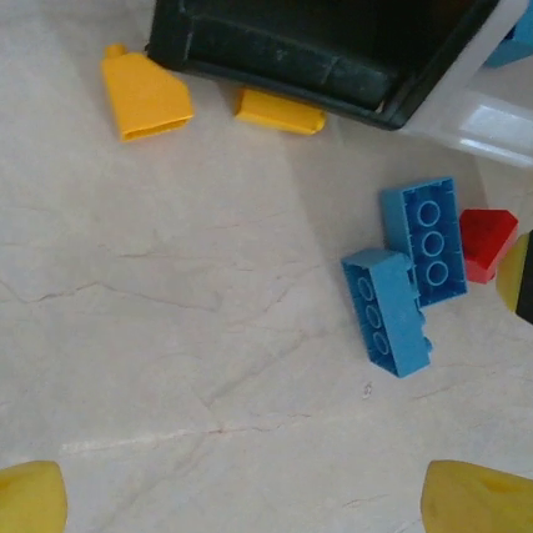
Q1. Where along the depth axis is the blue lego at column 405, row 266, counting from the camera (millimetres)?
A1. The depth is 243 millimetres.

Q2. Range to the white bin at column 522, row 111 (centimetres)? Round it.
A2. The depth is 23 centimetres.

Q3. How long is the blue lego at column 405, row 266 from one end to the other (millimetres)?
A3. close to 68 millimetres

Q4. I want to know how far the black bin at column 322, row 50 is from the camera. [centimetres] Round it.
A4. About 20 centimetres from the camera.

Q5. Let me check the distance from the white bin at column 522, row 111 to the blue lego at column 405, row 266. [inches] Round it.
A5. It's about 4 inches.

